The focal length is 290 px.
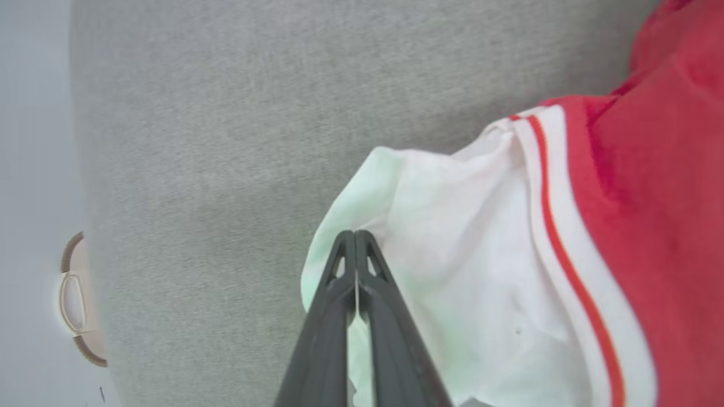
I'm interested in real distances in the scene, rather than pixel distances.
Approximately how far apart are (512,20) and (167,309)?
267 millimetres

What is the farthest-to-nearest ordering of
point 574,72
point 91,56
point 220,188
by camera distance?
point 91,56 > point 220,188 > point 574,72

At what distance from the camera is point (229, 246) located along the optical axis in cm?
17.4

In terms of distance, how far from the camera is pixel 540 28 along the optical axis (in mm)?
132

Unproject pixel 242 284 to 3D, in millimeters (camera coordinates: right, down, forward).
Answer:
(-72, 49, 173)

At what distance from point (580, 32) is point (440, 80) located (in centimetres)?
6.6

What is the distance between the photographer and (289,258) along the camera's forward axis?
0.541 ft

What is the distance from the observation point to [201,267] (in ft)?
0.590

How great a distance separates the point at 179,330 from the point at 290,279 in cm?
9.4

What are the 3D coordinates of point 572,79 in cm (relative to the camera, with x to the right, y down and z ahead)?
(9.7, -5.7, 12.9)

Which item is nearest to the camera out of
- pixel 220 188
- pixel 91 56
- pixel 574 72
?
pixel 574 72

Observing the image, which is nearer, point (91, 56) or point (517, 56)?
point (517, 56)

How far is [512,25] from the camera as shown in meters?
0.135

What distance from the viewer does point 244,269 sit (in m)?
0.172

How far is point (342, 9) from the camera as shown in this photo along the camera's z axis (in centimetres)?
15.8

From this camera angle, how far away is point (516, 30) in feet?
0.441

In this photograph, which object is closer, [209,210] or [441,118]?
[441,118]

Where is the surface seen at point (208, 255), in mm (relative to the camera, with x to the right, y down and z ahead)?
(-96, 33, 178)

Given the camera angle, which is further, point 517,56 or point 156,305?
point 156,305

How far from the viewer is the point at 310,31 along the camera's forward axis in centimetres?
16.2

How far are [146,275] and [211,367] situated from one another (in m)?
0.077

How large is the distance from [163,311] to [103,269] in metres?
0.067

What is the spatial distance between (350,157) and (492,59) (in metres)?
0.085
